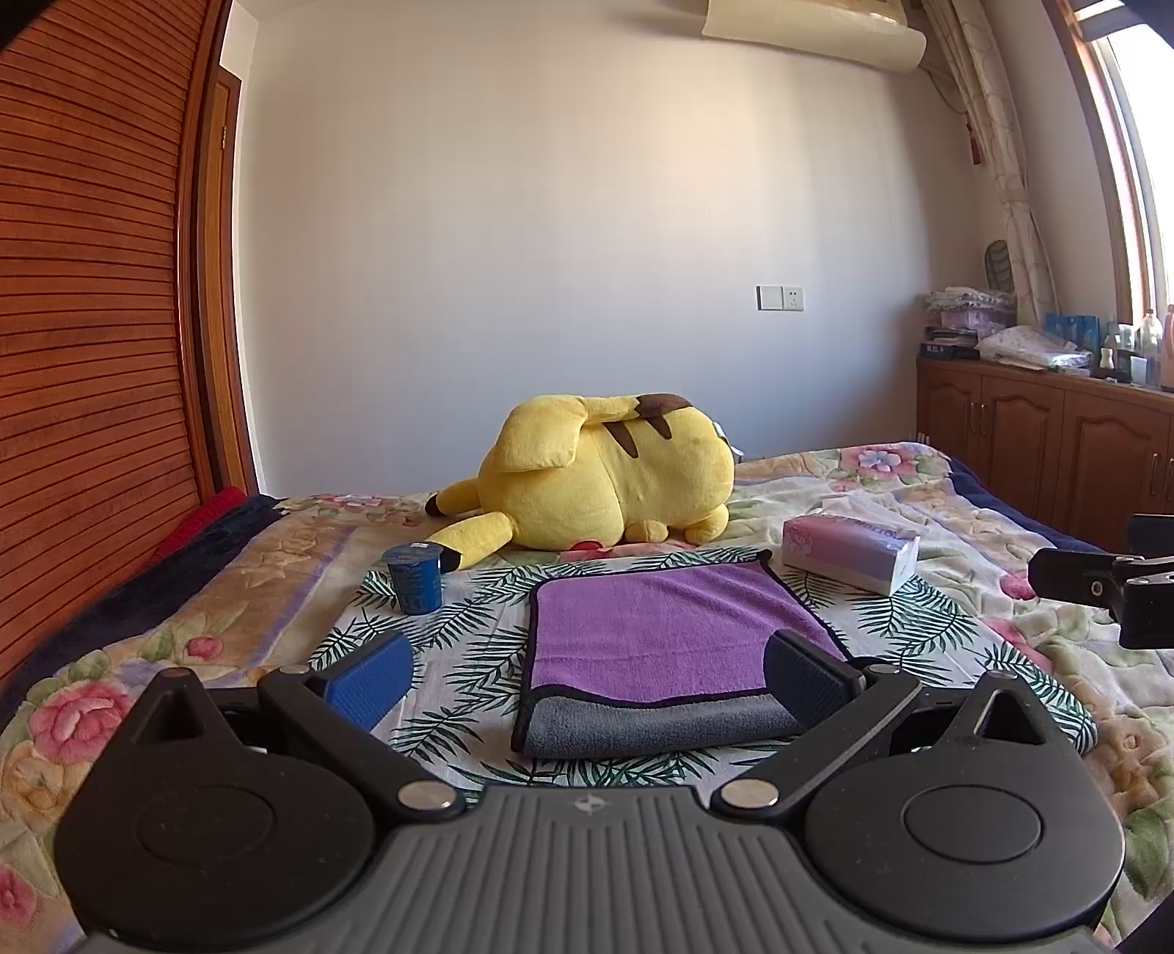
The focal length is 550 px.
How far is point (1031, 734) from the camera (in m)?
0.06
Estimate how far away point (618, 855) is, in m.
0.05
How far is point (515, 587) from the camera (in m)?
0.64
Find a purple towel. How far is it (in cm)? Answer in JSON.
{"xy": [668, 632], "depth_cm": 50.8}
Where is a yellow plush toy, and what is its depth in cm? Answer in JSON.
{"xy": [610, 478], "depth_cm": 78.5}
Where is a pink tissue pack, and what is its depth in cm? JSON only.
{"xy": [852, 551], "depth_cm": 56.6}
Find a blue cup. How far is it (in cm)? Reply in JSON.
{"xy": [415, 580], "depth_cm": 56.0}
